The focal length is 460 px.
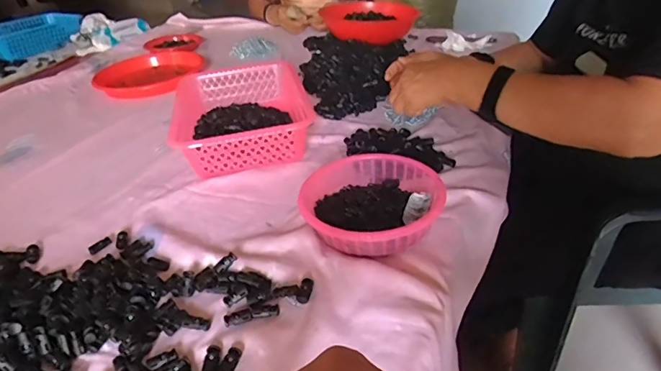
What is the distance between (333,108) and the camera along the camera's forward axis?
0.822 meters

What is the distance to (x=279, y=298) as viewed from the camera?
0.473 metres

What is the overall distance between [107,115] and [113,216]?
0.340 m

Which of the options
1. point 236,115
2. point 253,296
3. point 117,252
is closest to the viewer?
point 253,296

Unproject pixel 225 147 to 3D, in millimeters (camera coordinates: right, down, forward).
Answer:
(-149, -54, 651)

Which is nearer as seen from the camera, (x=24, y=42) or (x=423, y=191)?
(x=423, y=191)

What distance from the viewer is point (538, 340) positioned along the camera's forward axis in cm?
74.7

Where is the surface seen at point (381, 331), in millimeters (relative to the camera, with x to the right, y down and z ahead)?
(49, 138, 436)

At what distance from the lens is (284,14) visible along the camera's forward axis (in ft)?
4.036

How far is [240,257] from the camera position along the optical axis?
52.1 centimetres

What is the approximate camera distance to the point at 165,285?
50.2 centimetres

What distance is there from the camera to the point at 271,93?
882 mm

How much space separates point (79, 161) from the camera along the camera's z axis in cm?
74.7

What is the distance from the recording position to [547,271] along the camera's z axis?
2.179ft

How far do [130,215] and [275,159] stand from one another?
21.3cm

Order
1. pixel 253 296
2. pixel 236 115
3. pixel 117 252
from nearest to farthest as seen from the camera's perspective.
pixel 253 296 < pixel 117 252 < pixel 236 115

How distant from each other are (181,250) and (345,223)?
0.650 ft

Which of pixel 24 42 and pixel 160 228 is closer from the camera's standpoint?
pixel 160 228

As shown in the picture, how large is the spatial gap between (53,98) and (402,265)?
866 millimetres

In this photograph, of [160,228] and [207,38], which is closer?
[160,228]

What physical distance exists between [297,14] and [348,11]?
167 mm

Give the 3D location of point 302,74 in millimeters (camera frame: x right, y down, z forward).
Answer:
(-61, -238, 987)

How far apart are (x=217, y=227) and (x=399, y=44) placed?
0.704 metres
